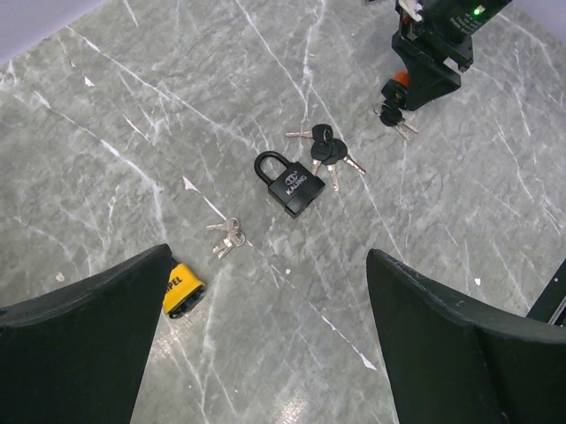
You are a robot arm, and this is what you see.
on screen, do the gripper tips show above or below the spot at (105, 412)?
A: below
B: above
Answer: B
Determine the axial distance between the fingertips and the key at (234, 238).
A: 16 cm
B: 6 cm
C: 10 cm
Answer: A
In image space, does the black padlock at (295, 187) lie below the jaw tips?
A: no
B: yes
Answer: A
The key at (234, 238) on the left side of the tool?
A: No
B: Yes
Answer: B
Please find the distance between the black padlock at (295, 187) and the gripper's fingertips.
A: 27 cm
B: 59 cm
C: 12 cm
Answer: A
